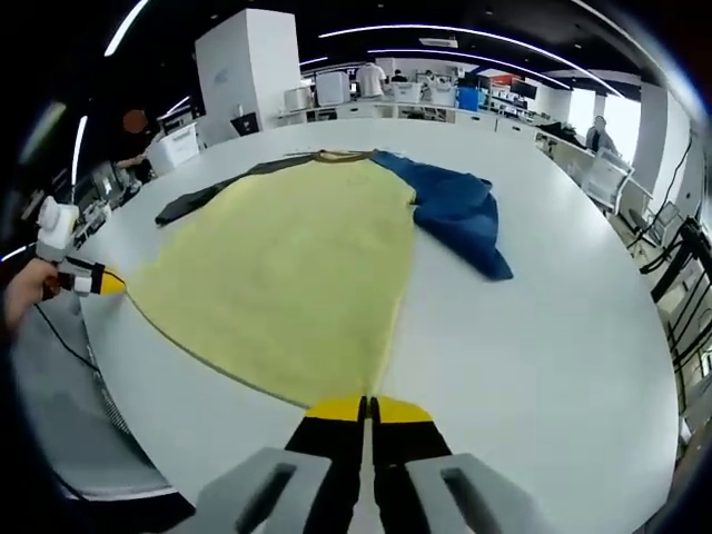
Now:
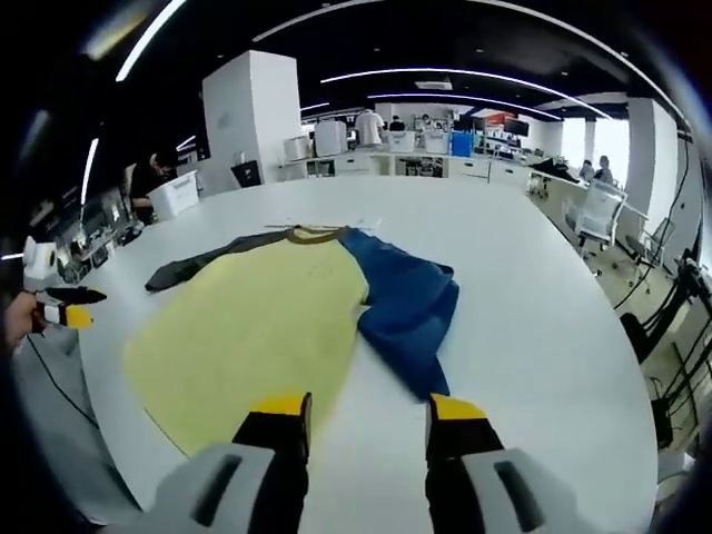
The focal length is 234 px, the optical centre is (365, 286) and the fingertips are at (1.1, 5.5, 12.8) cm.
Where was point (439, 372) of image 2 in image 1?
[501, 259]
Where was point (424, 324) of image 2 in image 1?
[478, 219]
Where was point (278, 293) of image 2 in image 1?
[318, 198]
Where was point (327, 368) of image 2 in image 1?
[391, 254]
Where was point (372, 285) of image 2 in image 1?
[417, 189]
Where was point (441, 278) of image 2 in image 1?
[482, 187]
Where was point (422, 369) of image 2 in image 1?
[488, 252]
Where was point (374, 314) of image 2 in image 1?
[427, 209]
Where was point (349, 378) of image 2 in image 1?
[415, 263]
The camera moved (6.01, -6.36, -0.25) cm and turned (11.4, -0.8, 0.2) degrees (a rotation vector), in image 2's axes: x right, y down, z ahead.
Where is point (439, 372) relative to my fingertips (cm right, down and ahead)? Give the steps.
Match in image 1: (501, 259)
Lens distortion: too large to triangulate
Depth by eye ≈ 18.6 cm
Right of the camera ≈ 6.4 cm
Down from the camera ≈ 7.5 cm
From the fingertips = (right, down, depth) − fingertips = (6.4, 7.5, 18.6) − (1.1, 5.5, 12.8) = (5.3, 2.0, 5.8) cm
Between the fingers? no
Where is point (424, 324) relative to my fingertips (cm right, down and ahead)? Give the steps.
Match in image 1: (478, 219)
Lens distortion: too large to triangulate
Depth by eye ≈ 22.2 cm
Right of the camera ≈ 5.8 cm
Down from the camera ≈ 3.7 cm
From the fingertips = (right, down, depth) − fingertips = (5.8, 3.7, 22.2) − (1.1, 5.5, 12.8) = (4.7, -1.8, 9.4) cm
Between the fingers? no
